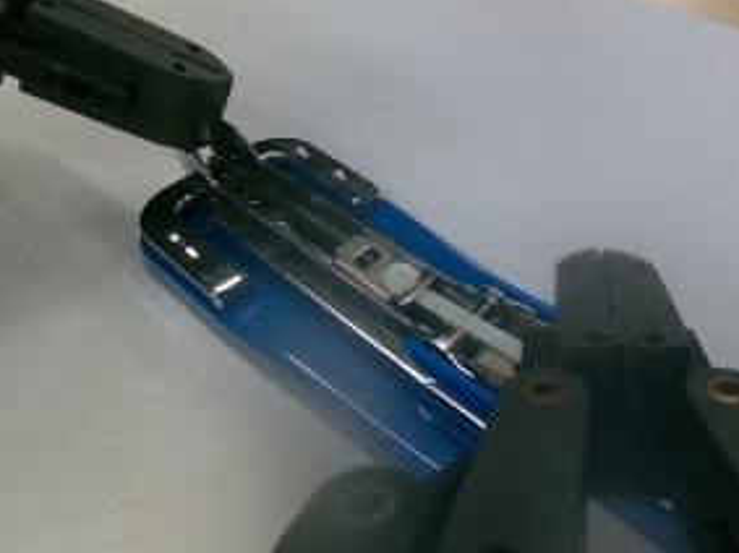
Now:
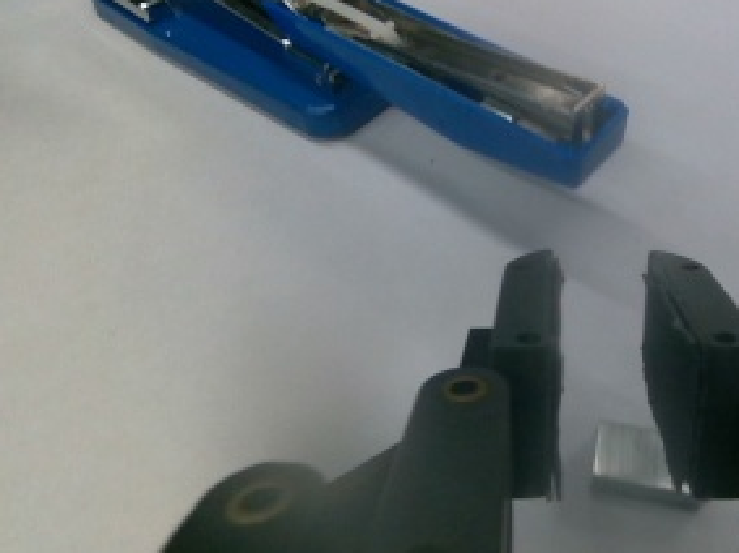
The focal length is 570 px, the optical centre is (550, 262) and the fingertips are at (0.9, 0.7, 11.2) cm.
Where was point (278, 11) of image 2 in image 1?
[424, 355]
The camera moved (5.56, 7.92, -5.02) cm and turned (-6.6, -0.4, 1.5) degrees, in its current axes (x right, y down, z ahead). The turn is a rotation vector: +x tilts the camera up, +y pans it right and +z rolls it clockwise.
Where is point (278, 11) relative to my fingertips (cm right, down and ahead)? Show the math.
Same point in image 1: (424, 355)
Lens distortion: small
Corrected for the turn = (424, 355) rotated by (6.6, 0.4, -1.5) degrees = (431, 292)
Disparity in y = 292 − 11 = 281 px
Pixels from centre = 292 − 262 = 30 px
Depth = (focal length × move down − pixels from centre × move ahead) ÷ disparity = (570 × 7.92 − 30 × (-5.02)) ÷ 281 = (4514.4 − (-150.6)) ÷ 281 = 4665 ÷ 281 = 16.6 cm
Right of the camera = (x − centre x) × depth ÷ focal length = (278 − 550) × 16.6 ÷ 570 = -7.9 cm
Down from the camera = (y − centre y) × depth ÷ focal length = (11 − 262) × 16.6 ÷ 570 = -7.3 cm
Offset = (right, down, depth) − fingertips = (-7.9, -7.3, 16.6) − (0.9, 0.7, 11.2) = (-8.8, -8.0, 5.4) cm
Between the fingers? no
